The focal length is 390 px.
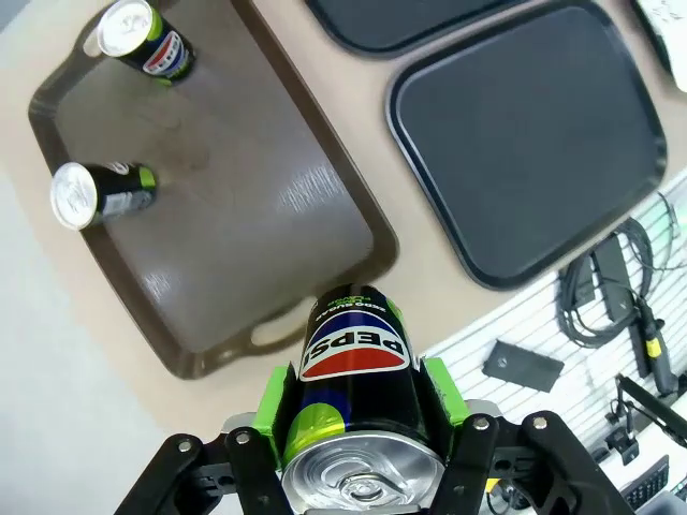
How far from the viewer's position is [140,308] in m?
0.389

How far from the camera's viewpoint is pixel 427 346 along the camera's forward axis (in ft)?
1.396

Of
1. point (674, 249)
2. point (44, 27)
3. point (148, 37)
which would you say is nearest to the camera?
point (148, 37)

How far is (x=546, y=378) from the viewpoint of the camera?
1.955ft

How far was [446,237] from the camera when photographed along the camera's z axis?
39.7cm

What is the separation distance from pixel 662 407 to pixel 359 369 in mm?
589

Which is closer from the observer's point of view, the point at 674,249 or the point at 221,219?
the point at 221,219

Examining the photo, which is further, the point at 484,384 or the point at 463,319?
the point at 484,384

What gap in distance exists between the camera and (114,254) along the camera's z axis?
15.00 inches

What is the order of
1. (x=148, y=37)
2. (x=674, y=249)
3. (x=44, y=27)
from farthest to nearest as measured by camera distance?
(x=674, y=249) > (x=44, y=27) > (x=148, y=37)

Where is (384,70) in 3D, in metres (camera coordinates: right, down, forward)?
(0.042, -0.193, 0.358)

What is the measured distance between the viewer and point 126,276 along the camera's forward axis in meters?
0.386

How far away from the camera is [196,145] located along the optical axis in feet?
1.196

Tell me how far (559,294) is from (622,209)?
8.52 inches

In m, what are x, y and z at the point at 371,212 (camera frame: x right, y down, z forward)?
(0.028, -0.049, 0.381)

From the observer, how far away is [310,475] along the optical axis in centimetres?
10.8

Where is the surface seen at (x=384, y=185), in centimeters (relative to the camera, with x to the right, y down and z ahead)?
(4.2, -7.8, 38.5)

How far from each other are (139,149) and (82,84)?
0.395 ft

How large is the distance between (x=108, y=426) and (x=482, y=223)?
55.6cm

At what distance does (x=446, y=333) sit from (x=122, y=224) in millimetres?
379

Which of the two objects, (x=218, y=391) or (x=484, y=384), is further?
(x=484, y=384)

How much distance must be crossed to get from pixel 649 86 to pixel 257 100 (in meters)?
0.499

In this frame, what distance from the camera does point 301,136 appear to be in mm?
367
